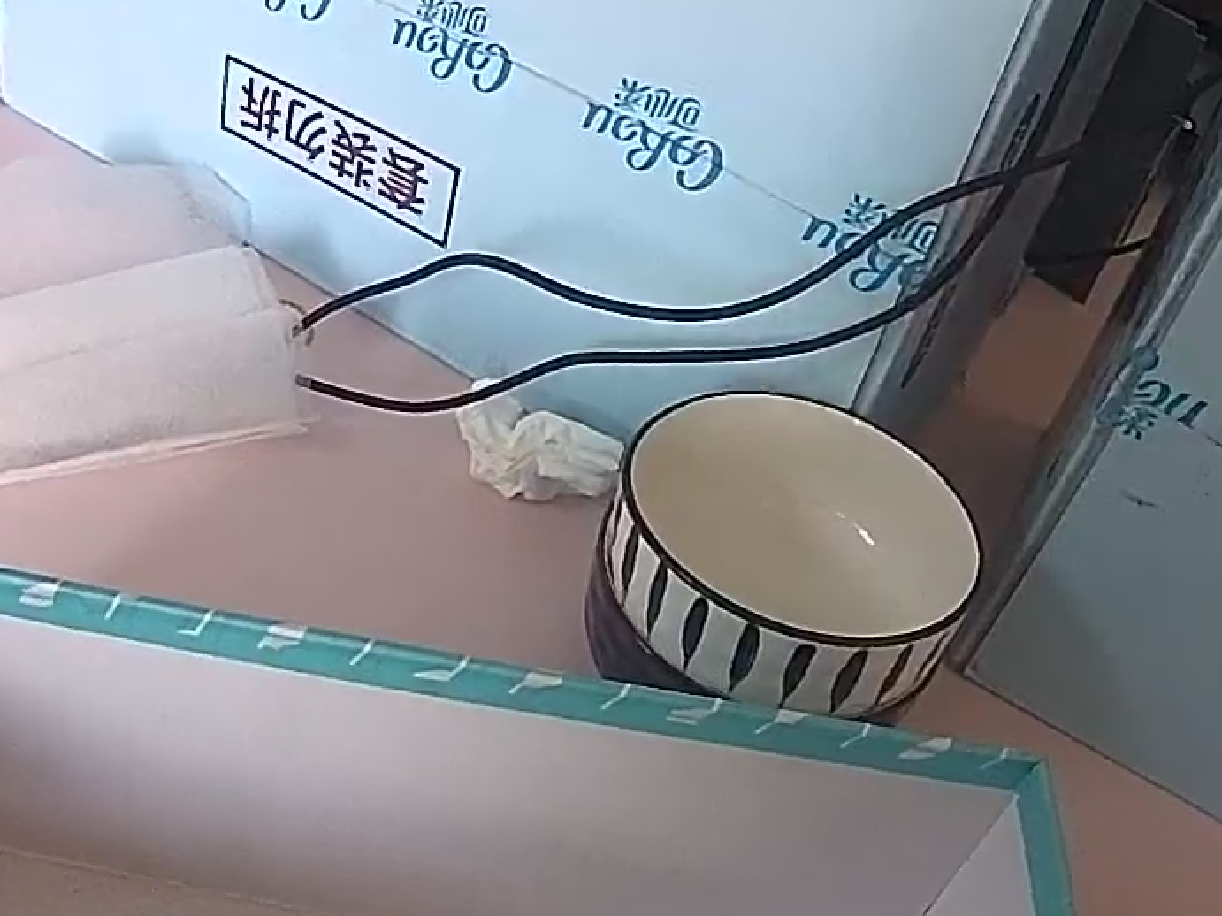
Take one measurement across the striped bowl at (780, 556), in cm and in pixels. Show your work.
True span: about 11.1 cm
Opposite edges: (605, 517), (973, 588)
Span in pixels = sqrt((973 - 605)^2 + (588 - 517)^2) = 375 px
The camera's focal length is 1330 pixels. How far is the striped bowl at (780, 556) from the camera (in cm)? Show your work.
Distance from the camera = focal length * true span / span in pixels = 1330 * 11.1 / 375 = 39.4 cm
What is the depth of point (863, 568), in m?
0.42
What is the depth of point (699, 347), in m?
0.43
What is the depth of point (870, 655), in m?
0.35
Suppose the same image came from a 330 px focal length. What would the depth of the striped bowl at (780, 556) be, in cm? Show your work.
Distance from the camera = focal length * true span / span in pixels = 330 * 11.1 / 375 = 9.8 cm
